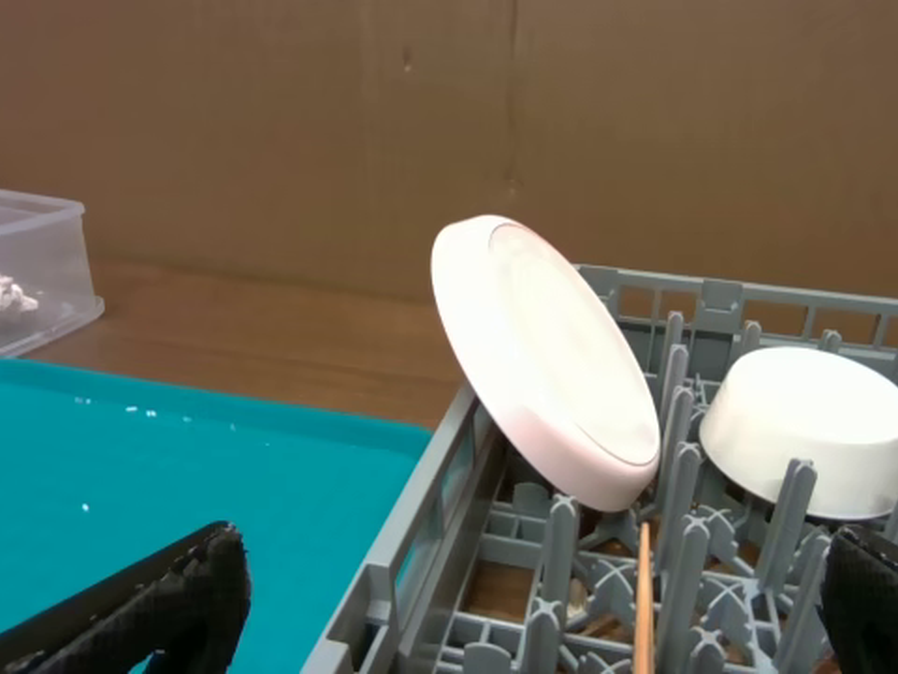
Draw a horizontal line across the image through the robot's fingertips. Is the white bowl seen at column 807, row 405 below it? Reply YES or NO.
NO.
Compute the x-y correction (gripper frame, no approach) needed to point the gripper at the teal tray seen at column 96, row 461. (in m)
The alignment correction needed for the teal tray seen at column 96, row 461 in the gripper's own frame is 0.284 metres to the left and 0.164 metres down.
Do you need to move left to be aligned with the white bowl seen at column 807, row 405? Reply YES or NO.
NO
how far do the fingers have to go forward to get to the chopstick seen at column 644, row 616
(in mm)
Looks like 119 millimetres.
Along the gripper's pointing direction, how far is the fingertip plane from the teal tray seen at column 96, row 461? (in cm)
24.5 centimetres.
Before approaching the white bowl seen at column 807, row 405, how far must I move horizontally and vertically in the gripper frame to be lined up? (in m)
Go 0.139 metres to the right and 0.091 metres down.
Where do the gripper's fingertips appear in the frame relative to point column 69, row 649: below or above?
In the frame, the gripper's fingertips are above point column 69, row 649.
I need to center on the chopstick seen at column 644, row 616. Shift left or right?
The answer is right.
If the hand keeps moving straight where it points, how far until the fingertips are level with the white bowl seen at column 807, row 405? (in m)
About 0.197 metres, forward only.
